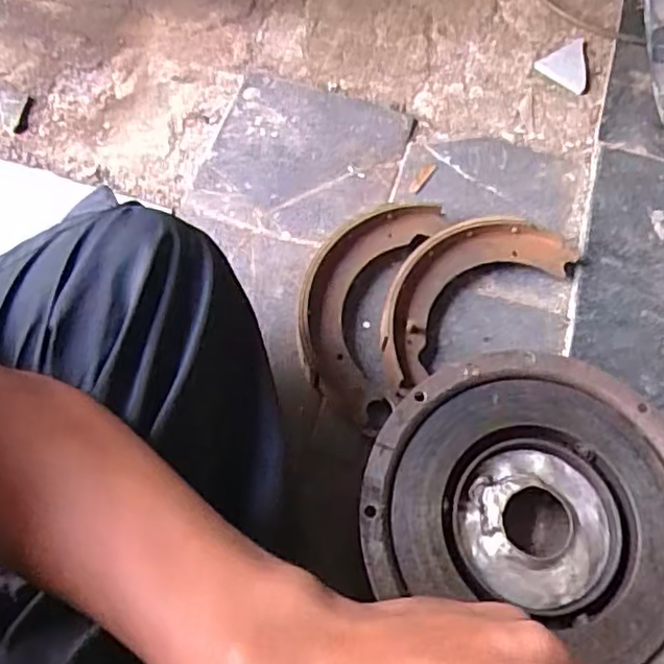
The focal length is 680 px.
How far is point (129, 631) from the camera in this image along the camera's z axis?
25.1cm

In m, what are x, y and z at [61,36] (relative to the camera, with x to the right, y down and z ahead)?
(-0.304, -0.334, 0.769)

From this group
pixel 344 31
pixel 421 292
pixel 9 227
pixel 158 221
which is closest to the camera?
pixel 158 221

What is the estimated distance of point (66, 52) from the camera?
76.0 centimetres

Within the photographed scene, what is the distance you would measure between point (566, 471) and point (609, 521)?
0.048 m

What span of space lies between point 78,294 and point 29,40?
0.502m

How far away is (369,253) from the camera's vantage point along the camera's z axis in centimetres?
64.4

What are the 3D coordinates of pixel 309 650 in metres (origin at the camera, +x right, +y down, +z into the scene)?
(-0.007, 0.099, 0.218)

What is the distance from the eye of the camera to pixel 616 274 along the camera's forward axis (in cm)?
66.9

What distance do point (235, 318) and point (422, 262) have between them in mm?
216

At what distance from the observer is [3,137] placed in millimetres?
715

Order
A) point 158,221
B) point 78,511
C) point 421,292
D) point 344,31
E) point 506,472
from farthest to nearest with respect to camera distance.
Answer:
point 344,31 > point 421,292 > point 506,472 > point 158,221 > point 78,511

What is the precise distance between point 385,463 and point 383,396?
80 mm

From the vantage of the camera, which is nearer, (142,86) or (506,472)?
(506,472)

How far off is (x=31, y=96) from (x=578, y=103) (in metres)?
0.608

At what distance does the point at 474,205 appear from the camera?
71.0 cm

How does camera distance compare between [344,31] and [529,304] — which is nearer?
[529,304]

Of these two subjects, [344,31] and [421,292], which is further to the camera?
[344,31]

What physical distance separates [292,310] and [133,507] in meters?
0.376

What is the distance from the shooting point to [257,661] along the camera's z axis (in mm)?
220

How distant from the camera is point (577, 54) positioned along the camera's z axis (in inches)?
31.36

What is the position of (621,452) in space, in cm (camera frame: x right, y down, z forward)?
(23.0, 9.5, 53.8)

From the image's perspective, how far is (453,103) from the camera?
2.531 feet
